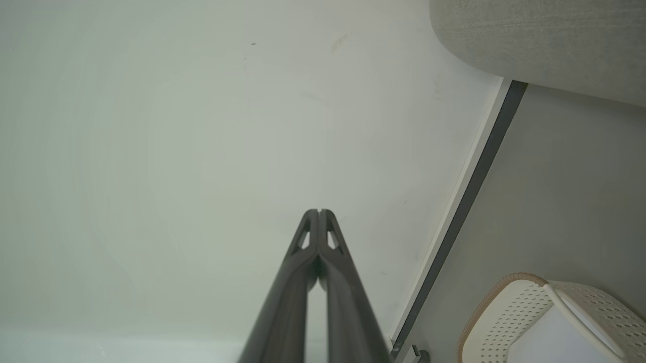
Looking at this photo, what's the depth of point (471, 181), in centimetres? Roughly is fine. 66 centimetres
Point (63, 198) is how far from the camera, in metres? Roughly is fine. 0.60 metres
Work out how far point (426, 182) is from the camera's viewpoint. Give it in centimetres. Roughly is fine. 66 centimetres
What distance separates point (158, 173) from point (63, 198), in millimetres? 271 millimetres
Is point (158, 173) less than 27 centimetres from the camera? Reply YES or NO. NO
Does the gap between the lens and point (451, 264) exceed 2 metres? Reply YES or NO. NO
